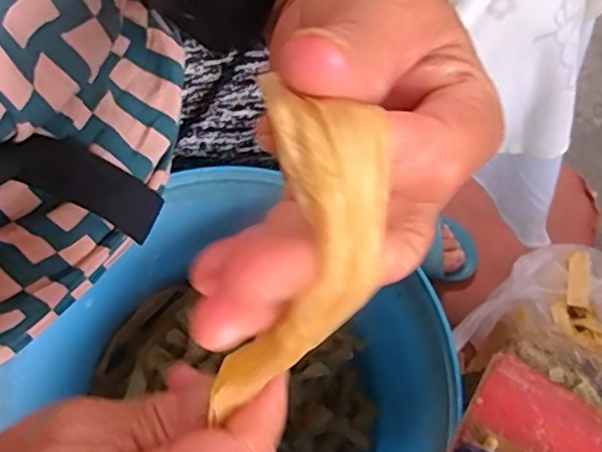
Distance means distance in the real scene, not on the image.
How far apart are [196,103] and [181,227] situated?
12.0 centimetres

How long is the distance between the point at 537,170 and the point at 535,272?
0.885ft

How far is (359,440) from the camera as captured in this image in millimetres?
604

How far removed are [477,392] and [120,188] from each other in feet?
0.71

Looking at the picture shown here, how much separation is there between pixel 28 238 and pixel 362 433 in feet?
1.33

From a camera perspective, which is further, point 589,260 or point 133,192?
point 589,260

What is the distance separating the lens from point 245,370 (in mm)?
170

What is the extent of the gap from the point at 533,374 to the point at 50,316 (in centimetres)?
27.4

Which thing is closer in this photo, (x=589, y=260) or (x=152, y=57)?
(x=152, y=57)

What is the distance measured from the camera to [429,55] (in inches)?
6.74

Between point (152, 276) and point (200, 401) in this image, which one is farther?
point (152, 276)

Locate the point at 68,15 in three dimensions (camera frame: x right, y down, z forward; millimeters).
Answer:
(-102, -92, 264)

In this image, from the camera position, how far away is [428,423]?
426 millimetres

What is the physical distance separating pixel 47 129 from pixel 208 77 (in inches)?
5.09

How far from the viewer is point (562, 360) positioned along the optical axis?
0.32 meters

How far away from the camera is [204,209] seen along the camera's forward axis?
0.47 metres

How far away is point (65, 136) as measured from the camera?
321 mm

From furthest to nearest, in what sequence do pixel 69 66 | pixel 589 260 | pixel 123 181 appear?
pixel 589 260, pixel 123 181, pixel 69 66

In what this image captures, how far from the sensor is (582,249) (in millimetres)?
739

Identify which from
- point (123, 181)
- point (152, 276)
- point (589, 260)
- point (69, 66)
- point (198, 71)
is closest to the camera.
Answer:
point (69, 66)

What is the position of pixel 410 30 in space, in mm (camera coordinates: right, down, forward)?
(31, -56, 173)

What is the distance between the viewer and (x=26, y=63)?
0.26m

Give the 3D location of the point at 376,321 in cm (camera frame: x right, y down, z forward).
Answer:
(6.5, 8.2, 52.3)
